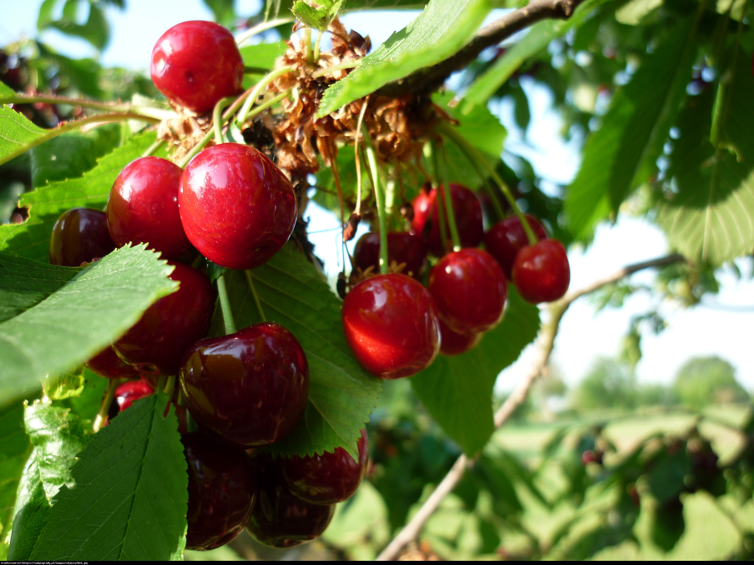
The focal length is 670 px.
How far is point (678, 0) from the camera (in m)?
0.238
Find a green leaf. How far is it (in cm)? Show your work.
Position in the image: (632, 132)
Edges: (574, 234), (692, 17)
Size in pixels = √((692 − 574)² + (234 − 17)²) = 247 px
Real size ≈ 8.6 cm
Depth = focal length × real size ÷ size in pixels = 670 × 8.6 ÷ 247 = 23.3 cm
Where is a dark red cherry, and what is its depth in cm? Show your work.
Position in the image: (246, 385)
Edges: (185, 395), (308, 374)
Size in pixels = √((308 − 185)² + (395 − 374)²) = 125 px
Real size ≈ 2.3 cm
Depth = focal length × real size ÷ size in pixels = 670 × 2.3 ÷ 125 = 12.3 cm
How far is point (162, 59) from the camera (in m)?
0.161
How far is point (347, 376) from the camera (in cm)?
14.0
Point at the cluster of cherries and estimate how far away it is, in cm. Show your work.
Position in the image: (178, 323)
Edges: (159, 40), (265, 541)
Size in pixels = √((265 − 159)² + (541 − 40)²) = 512 px
Real size ≈ 10.0 cm
Depth = focal length × real size ÷ size in pixels = 670 × 10.0 ÷ 512 = 13.1 cm
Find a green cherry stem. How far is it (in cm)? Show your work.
Position in the image: (378, 200)
Edges: (365, 125), (386, 273)
Size in pixels = √((386 − 365)² + (273 − 125)²) = 149 px
Real size ≈ 3.5 cm
Depth = focal length × real size ÷ size in pixels = 670 × 3.5 ÷ 149 = 15.7 cm
